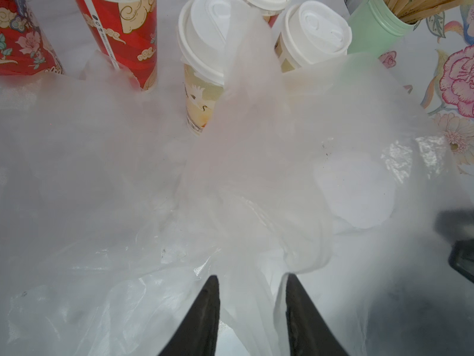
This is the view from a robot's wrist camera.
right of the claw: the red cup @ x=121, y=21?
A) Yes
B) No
B

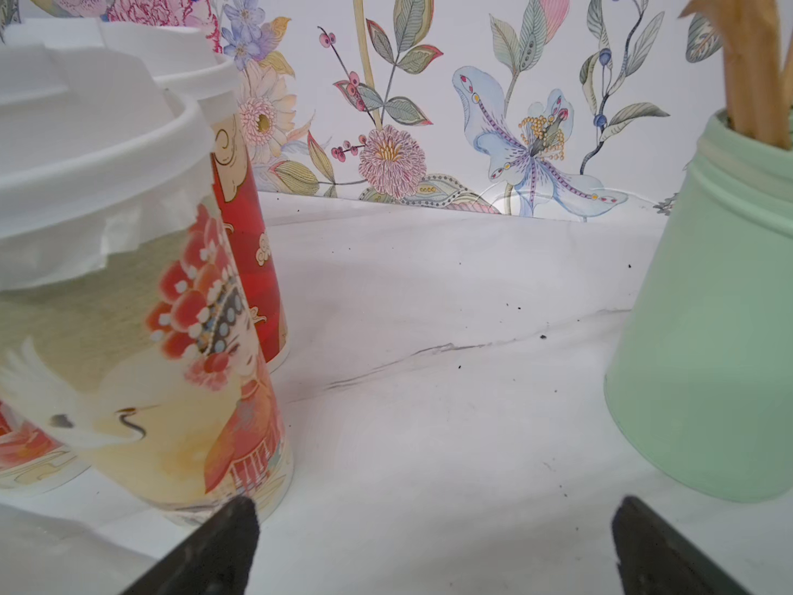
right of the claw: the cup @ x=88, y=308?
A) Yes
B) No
B

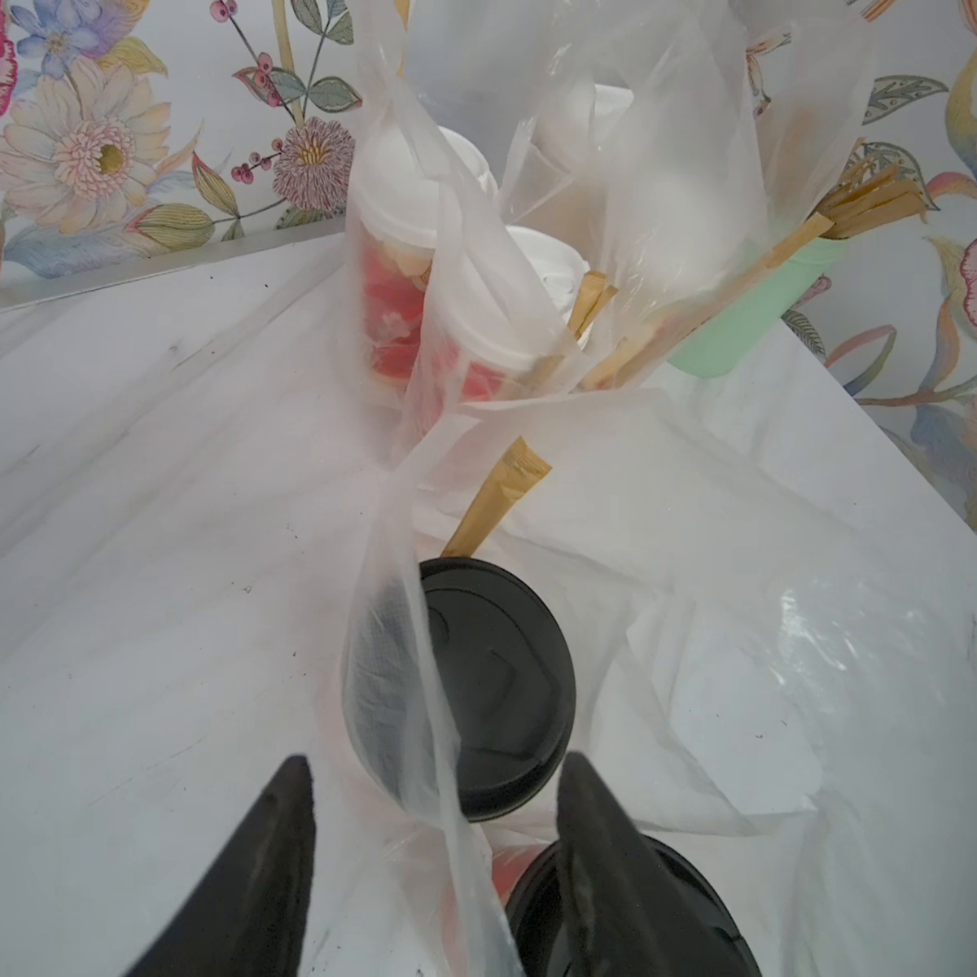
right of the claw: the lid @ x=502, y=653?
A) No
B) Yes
B

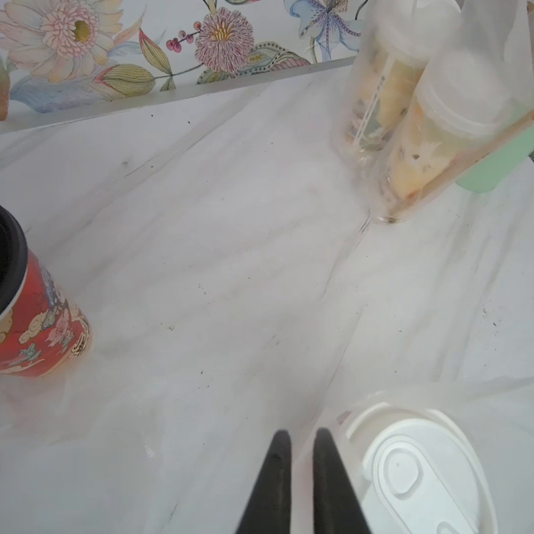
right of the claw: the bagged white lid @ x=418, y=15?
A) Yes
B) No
A

